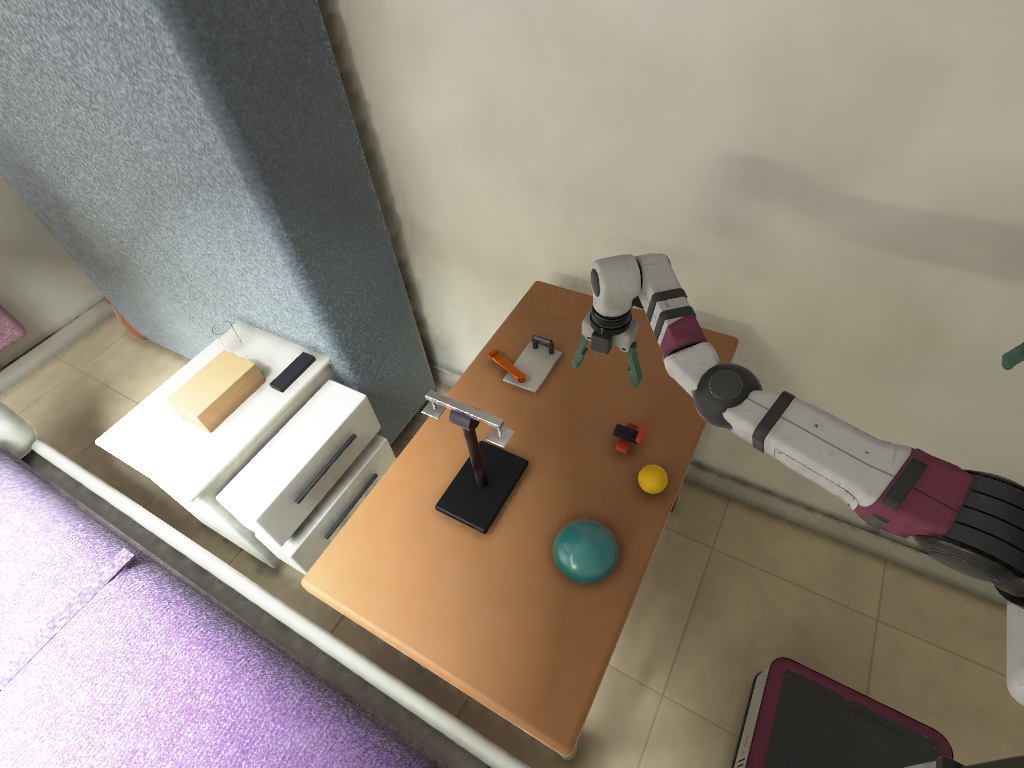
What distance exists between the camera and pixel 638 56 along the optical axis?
3.419 feet

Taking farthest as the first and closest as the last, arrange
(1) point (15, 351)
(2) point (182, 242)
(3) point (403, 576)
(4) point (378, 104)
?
(1) point (15, 351) → (2) point (182, 242) → (4) point (378, 104) → (3) point (403, 576)

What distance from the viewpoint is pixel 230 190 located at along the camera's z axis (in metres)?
1.298

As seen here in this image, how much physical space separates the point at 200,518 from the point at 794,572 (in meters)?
1.982

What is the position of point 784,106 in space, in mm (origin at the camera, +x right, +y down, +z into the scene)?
(494, -503, 980)

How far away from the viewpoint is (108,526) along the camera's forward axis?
139.4 cm

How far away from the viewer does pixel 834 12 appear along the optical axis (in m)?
0.855

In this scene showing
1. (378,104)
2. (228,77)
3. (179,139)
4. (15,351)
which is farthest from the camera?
(15,351)

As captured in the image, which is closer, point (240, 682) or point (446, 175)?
point (240, 682)

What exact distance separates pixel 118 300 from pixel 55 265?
468mm

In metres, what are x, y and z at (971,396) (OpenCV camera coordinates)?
(1.017, 0.028, 1.196)

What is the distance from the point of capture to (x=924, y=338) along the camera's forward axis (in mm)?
1156

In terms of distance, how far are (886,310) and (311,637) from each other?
152.2 centimetres

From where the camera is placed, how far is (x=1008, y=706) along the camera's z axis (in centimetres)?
142.7

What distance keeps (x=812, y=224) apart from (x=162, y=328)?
2.516 metres

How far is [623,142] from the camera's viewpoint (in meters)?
1.180

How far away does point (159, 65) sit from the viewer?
1.096m

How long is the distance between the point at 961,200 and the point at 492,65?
3.128ft

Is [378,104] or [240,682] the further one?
[378,104]

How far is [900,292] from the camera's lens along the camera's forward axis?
111.2 cm

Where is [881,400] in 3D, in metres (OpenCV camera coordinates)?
(0.902, 0.040, 1.319)

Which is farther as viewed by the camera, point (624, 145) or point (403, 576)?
point (624, 145)

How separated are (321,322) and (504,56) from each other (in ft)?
2.836
